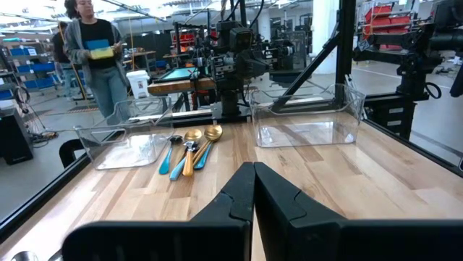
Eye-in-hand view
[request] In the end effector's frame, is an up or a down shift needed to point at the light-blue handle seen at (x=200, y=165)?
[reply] down
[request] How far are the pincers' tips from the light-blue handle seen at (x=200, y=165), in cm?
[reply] 40.0 centimeters
